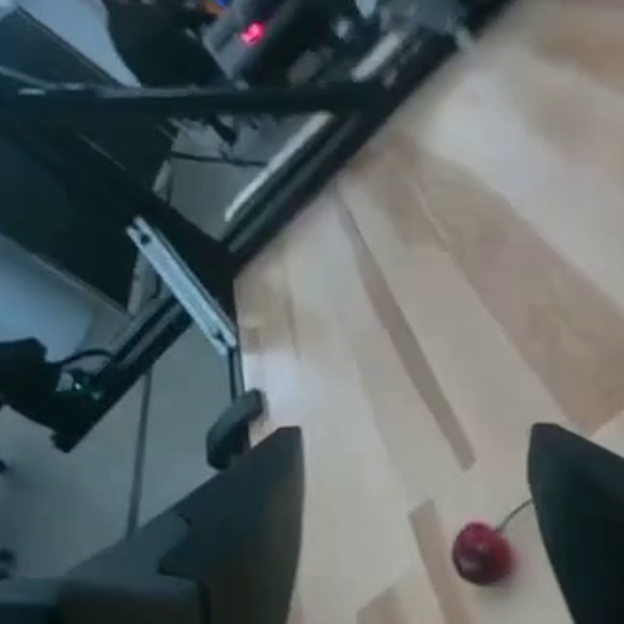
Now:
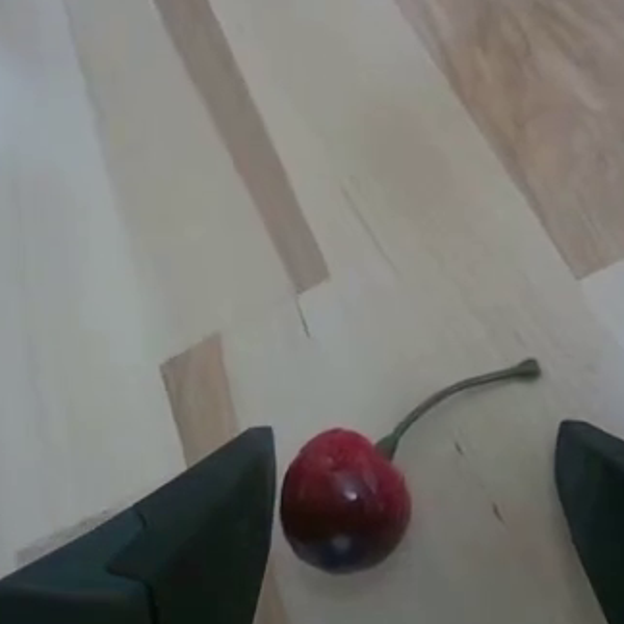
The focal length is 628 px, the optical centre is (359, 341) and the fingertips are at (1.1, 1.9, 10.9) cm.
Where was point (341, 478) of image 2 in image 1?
[474, 539]
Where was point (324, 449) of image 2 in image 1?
[469, 529]
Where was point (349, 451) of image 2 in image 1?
[480, 530]
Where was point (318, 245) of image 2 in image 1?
[471, 444]
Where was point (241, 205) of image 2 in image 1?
[437, 436]
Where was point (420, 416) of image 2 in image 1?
[515, 517]
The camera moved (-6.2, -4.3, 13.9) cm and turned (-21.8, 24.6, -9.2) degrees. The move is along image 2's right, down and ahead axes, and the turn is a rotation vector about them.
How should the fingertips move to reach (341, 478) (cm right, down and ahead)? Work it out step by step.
In image 1: (474, 539)
Lens distortion: small
With the camera's turn undone = (474, 539) rotated by (21.8, -24.6, 9.2) degrees = (185, 286)
Parallax in y = 286 - 478 = -192 px
Pixels from centre = 286 - 341 = -55 px
Depth = (focal length · move down - pixels from centre · move ahead) / parallax = (628 · (-4.3) - (-55) · 13.9) / (-192) = (-2700.4 - (-764.5)) / (-192) = -1935.9 / (-192) = 10.1 cm
Right of the camera = (x - centre x) · depth / focal length = (341 - 359) · 10.1 / 628 = -0.3 cm
Down from the camera = (y - centre y) · depth / focal length = (478 - 341) · 10.1 / 628 = 2.2 cm
Offset = (right, down, depth) - fingertips = (-0.3, 2.2, 10.1) - (1.1, 1.9, 10.9) = (-1.4, 0.3, -0.8) cm
Would closing now pinch that exact spot? yes
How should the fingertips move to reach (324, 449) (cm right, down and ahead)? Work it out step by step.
In image 1: (469, 529)
Lens distortion: small
With the camera's turn undone = (469, 529) rotated by (21.8, -24.6, 9.2) degrees = (182, 276)
Parallax in y = 276 - 449 = -173 px
Pixels from centre = 276 - 341 = -65 px
Depth = (focal length · move down - pixels from centre · move ahead) / parallax = (628 · (-4.3) - (-65) · 13.9) / (-173) = (-2700.4 - (-903.5)) / (-173) = -1796.9 / (-173) = 10.4 cm
Right of the camera = (x - centre x) · depth / focal length = (324 - 359) · 10.4 / 628 = -0.6 cm
Down from the camera = (y - centre y) · depth / focal length = (449 - 341) · 10.4 / 628 = 1.8 cm
Offset = (right, down, depth) - fingertips = (-0.6, 1.8, 10.4) - (1.1, 1.9, 10.9) = (-1.7, -0.1, -0.5) cm
Would closing now pinch that exact spot? yes
